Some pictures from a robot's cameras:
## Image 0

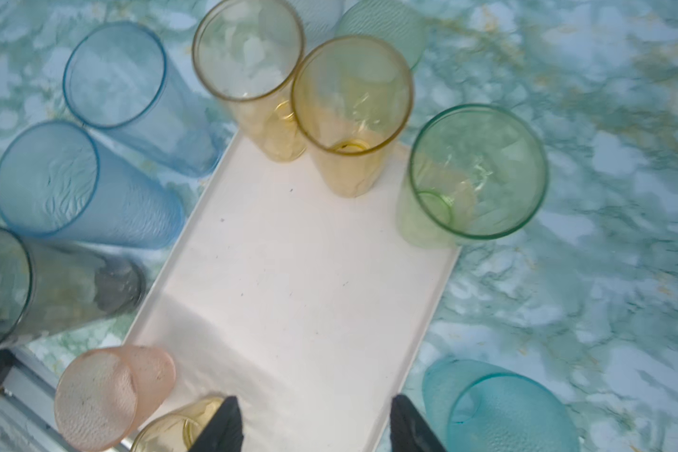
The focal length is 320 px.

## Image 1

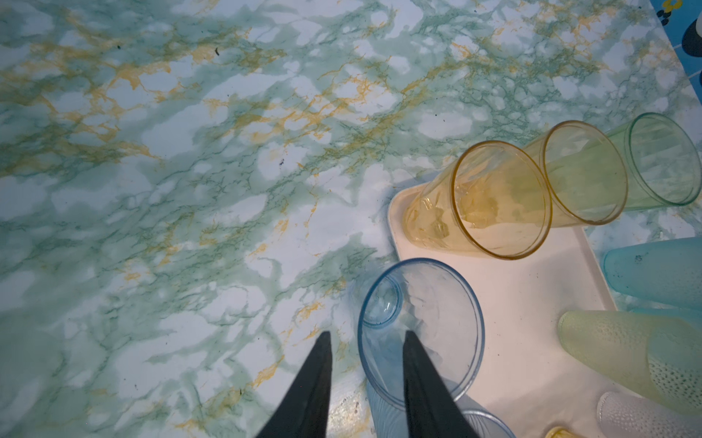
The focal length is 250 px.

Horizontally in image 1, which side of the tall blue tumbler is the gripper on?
left
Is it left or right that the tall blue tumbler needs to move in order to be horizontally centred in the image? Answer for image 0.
right
